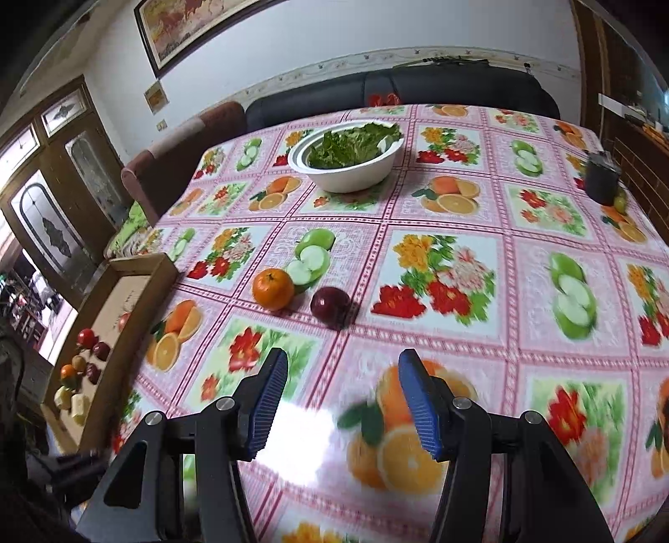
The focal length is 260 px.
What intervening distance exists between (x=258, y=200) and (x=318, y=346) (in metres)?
0.269

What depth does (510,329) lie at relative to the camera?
15.2cm

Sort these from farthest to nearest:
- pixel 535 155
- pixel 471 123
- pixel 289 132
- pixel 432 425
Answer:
pixel 289 132, pixel 471 123, pixel 535 155, pixel 432 425

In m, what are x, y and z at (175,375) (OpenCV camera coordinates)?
(-0.156, 0.083, 0.195)

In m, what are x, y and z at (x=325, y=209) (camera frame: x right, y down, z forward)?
(-0.019, -0.092, 0.292)

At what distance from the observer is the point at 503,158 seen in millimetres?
279

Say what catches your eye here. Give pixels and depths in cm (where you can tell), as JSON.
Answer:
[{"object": "orange", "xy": [273, 288], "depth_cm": 19.9}, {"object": "dark sofa", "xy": [418, 90], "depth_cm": 94.2}, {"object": "dark cup", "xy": [602, 178]}, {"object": "plum", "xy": [329, 304], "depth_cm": 18.3}]

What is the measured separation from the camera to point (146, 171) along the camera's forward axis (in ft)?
3.093

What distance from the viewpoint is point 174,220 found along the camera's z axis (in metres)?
0.411

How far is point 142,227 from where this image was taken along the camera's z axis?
161.5 cm

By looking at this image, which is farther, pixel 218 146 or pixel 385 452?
pixel 218 146

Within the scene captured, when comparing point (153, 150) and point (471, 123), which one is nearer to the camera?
point (471, 123)

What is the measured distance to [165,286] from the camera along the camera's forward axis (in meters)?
0.274

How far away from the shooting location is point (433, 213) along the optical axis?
0.799ft

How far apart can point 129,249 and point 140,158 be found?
93.9cm

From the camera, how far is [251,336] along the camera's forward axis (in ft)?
0.677

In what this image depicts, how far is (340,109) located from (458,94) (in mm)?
626

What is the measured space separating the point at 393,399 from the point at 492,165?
322 mm
